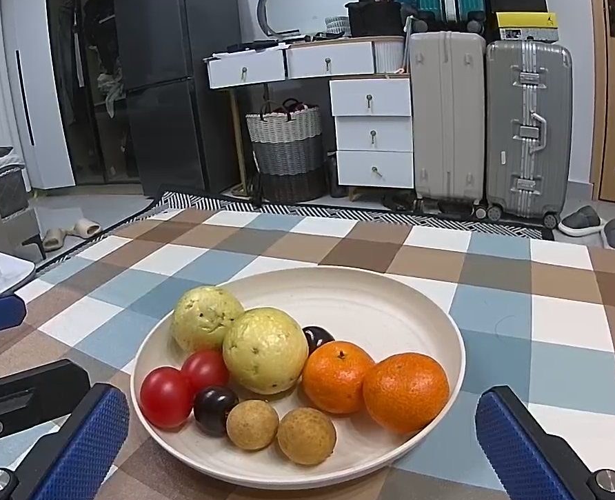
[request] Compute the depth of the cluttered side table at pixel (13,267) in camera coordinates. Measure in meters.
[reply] 0.74 meters
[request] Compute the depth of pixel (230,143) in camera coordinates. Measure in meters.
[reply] 2.32 meters
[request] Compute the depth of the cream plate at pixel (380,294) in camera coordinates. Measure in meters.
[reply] 0.32 meters
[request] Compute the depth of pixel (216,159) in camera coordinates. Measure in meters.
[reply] 2.28 meters
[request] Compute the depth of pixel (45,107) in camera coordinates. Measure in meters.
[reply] 2.80 meters
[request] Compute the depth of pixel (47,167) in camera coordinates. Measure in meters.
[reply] 3.10 meters
